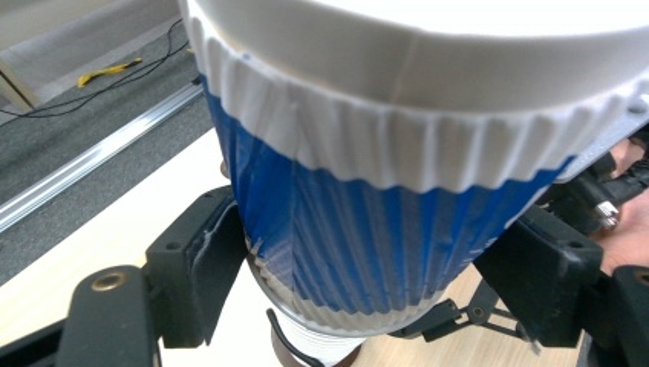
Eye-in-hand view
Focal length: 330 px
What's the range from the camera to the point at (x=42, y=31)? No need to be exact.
131 cm
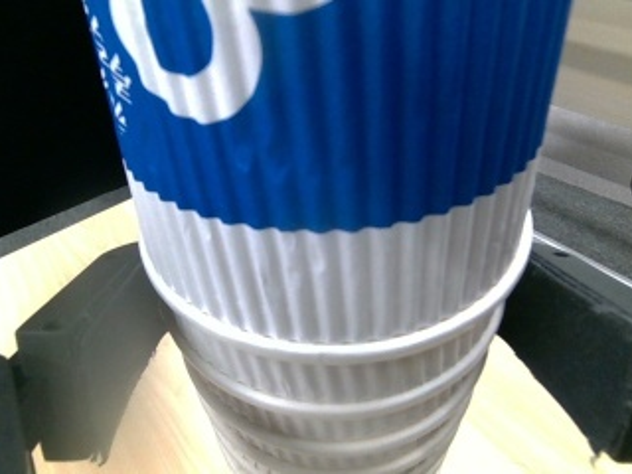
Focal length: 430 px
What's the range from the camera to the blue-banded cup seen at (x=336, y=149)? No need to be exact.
4 cm
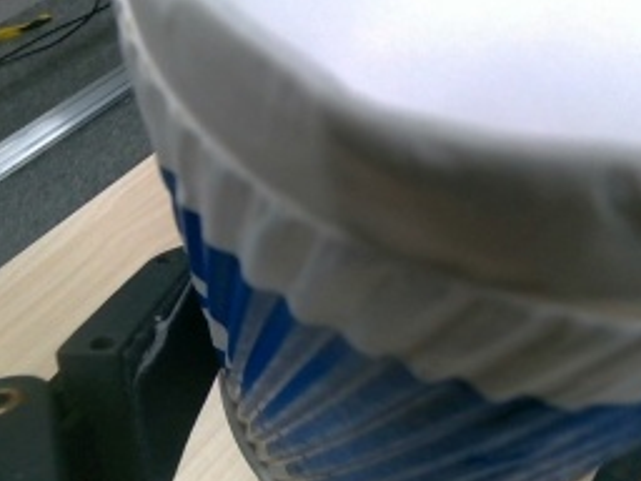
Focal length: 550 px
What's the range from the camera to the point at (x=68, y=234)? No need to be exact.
49 cm
